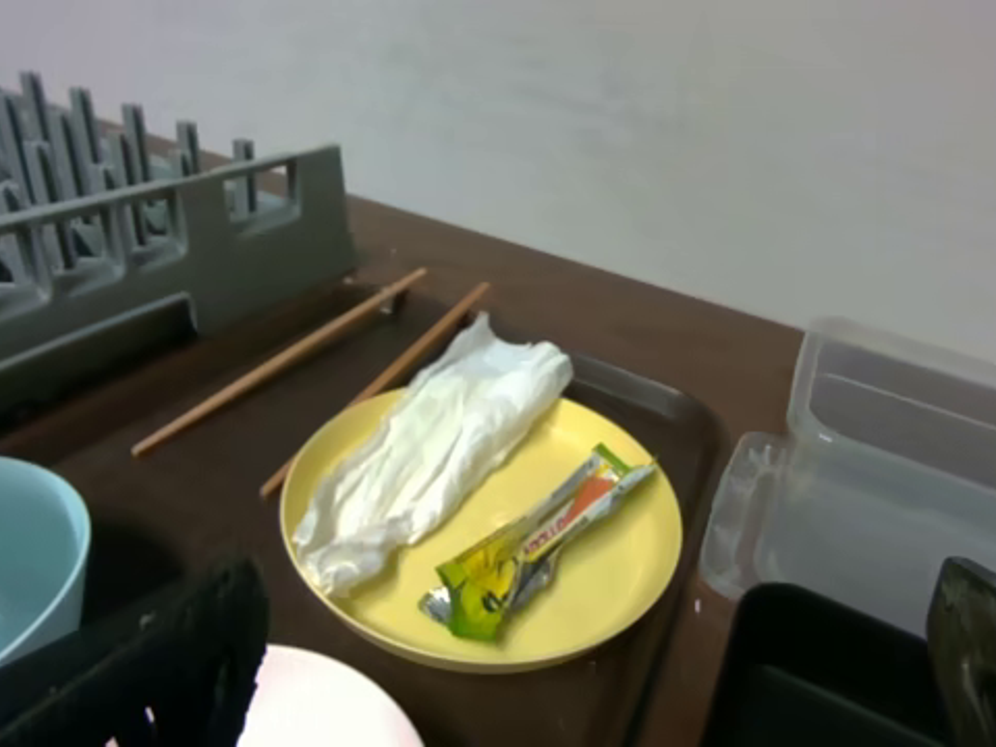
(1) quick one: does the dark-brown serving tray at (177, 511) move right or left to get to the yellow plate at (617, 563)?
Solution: Right
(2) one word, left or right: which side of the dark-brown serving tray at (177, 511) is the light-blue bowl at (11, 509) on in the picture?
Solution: Left
